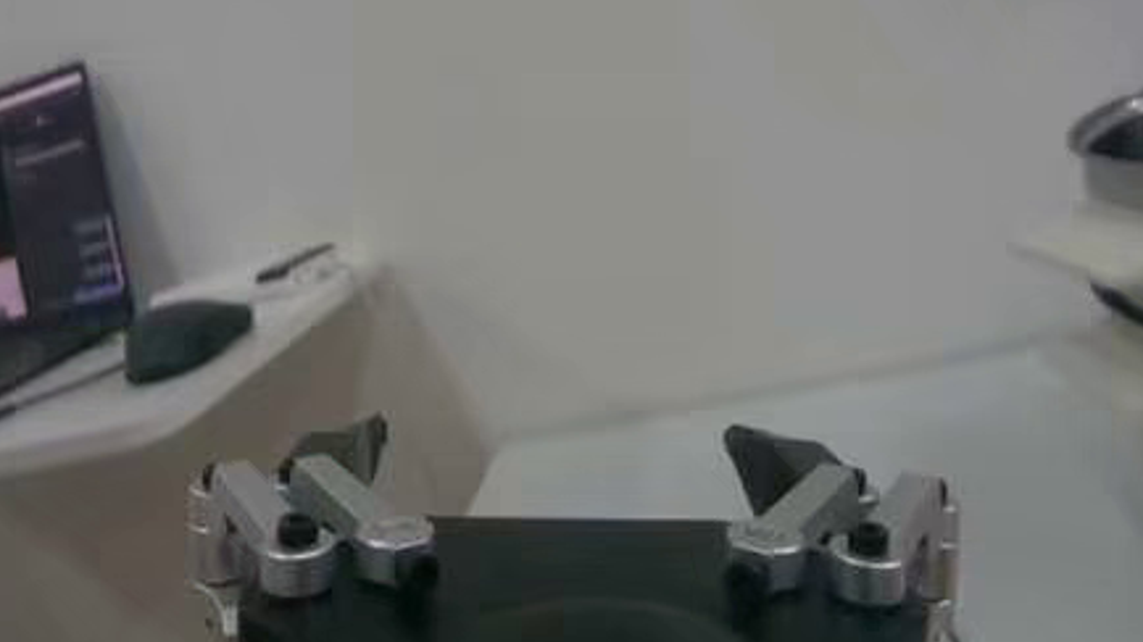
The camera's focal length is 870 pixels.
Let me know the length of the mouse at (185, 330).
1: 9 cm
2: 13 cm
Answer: 1: 9 cm
